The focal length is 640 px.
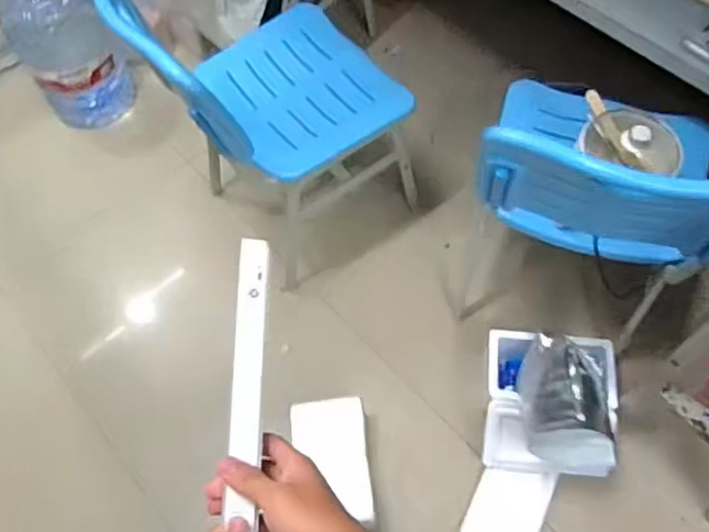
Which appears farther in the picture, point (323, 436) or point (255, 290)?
point (323, 436)

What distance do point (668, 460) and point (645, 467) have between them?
0.053 m

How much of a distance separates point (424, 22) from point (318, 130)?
80.0cm

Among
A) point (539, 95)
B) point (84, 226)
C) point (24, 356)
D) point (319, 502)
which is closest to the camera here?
point (319, 502)

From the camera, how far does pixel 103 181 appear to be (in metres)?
2.021

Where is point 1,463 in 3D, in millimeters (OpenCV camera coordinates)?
(-822, 460, 1482)

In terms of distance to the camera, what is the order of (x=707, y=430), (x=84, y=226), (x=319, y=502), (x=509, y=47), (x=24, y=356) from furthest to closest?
(x=84, y=226) > (x=509, y=47) > (x=24, y=356) > (x=707, y=430) > (x=319, y=502)

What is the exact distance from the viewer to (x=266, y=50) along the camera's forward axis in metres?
1.434

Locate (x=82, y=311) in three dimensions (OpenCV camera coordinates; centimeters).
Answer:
(-88.5, 14.9, 207.3)

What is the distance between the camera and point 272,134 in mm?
1336

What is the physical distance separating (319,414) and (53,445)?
688mm

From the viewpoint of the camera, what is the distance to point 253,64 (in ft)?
4.672

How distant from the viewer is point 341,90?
4.528 feet

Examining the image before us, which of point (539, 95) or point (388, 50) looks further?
point (388, 50)

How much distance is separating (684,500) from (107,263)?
1750 millimetres

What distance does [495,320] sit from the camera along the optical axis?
5.262ft

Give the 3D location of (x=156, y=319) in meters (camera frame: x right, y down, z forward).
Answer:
(-0.655, 0.176, 2.106)

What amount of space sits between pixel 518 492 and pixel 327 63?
3.345ft

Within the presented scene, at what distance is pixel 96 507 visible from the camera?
1.525 m

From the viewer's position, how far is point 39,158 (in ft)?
6.513

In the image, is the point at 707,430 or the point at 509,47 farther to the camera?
the point at 509,47

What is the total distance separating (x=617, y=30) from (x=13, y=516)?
1651 mm

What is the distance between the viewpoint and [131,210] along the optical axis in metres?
2.064
